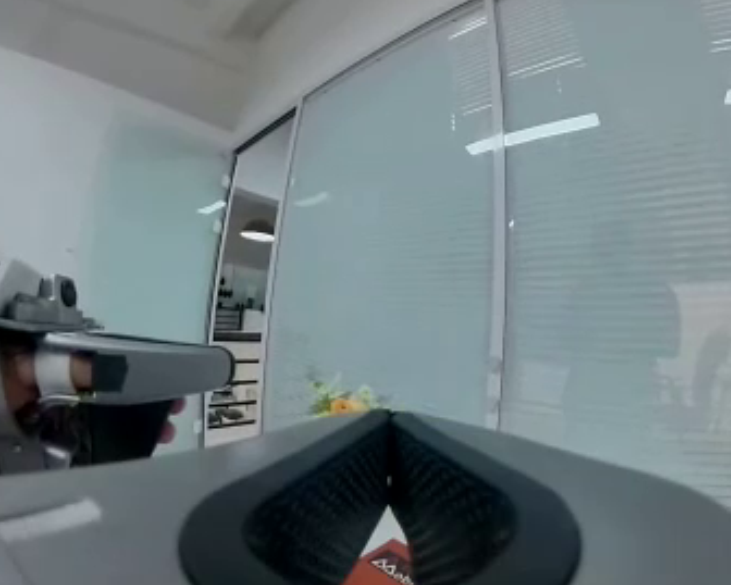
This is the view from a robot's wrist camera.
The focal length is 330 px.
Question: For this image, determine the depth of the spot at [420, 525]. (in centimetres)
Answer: 9.2 centimetres.

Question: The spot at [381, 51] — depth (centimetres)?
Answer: 122.4 centimetres.

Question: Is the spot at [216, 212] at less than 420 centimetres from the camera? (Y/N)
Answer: Y.

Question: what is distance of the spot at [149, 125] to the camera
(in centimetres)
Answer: 197.1 centimetres.

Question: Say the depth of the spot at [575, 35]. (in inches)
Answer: 25.5 inches.

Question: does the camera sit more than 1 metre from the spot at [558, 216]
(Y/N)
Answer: N.

